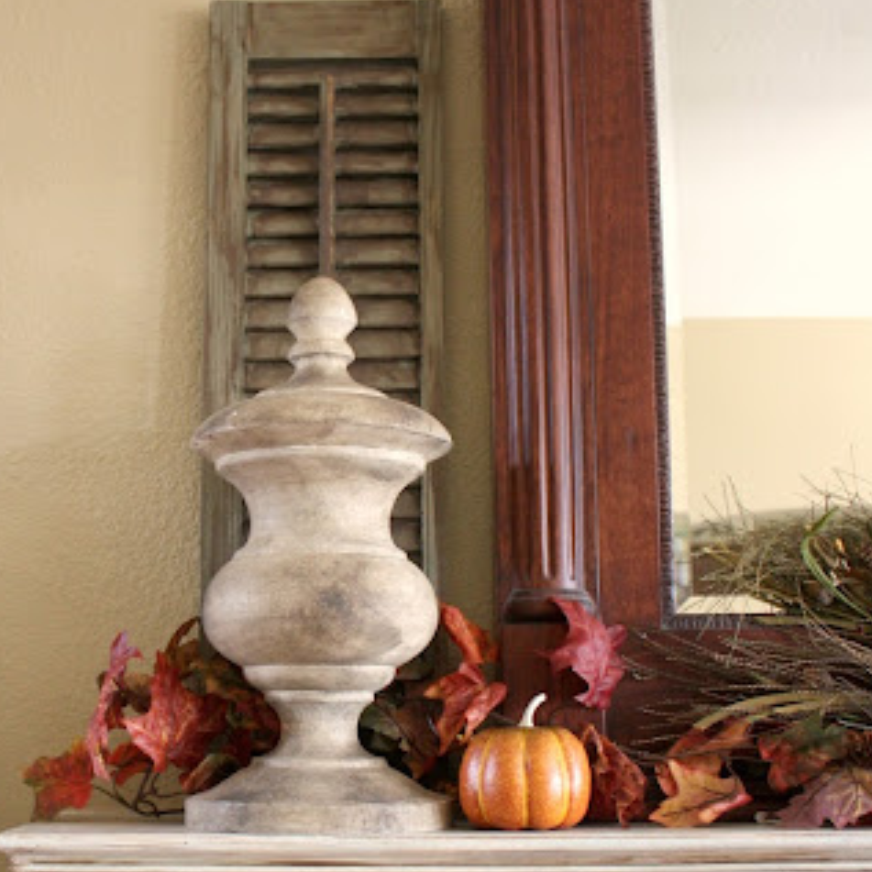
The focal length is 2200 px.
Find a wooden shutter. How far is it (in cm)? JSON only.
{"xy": [323, 210], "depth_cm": 201.0}
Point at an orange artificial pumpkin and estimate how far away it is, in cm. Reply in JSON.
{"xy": [524, 777], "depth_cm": 171.4}
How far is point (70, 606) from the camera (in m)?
2.021
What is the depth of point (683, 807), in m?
1.777
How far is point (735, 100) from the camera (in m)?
1.995
